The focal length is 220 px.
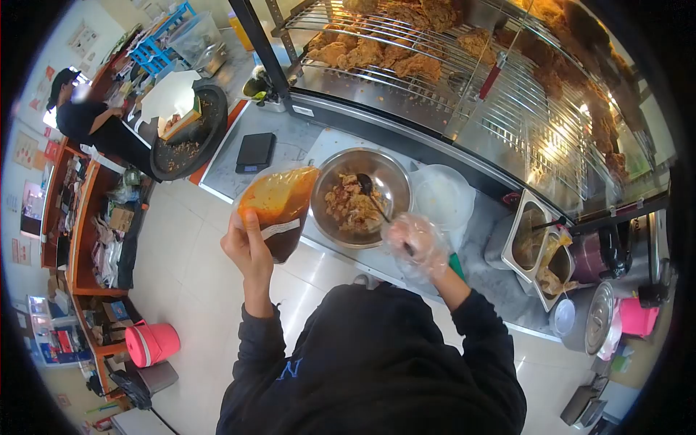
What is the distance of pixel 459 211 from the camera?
49.0 centimetres

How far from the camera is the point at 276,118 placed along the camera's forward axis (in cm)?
62.8

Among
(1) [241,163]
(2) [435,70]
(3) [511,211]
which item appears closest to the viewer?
(2) [435,70]

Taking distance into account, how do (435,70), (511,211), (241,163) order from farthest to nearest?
(241,163)
(511,211)
(435,70)

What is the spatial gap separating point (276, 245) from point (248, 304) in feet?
0.330

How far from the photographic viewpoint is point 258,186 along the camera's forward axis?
229 millimetres

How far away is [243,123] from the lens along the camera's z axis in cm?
63.7

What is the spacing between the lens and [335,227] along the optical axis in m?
0.516

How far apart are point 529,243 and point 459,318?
21.2 centimetres

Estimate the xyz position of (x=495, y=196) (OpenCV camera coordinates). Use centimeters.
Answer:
(41.7, -5.4, 51.1)

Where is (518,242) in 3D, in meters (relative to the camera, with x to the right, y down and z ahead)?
(0.375, 0.056, 0.370)

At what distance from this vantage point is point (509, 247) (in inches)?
13.35

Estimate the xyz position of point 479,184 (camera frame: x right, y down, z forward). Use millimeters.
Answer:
(355, -81, 502)

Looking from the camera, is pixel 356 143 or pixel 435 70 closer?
pixel 435 70

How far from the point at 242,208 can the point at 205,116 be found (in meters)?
0.619

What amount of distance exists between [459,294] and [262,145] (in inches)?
23.74

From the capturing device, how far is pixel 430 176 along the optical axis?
0.506m

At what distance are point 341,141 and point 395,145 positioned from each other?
0.476 ft

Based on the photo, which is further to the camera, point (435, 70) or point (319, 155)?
point (319, 155)

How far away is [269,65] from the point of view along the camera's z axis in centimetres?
38.9

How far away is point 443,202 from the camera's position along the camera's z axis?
0.495 m

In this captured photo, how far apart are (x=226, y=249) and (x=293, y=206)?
0.336ft

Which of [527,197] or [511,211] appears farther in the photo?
[511,211]
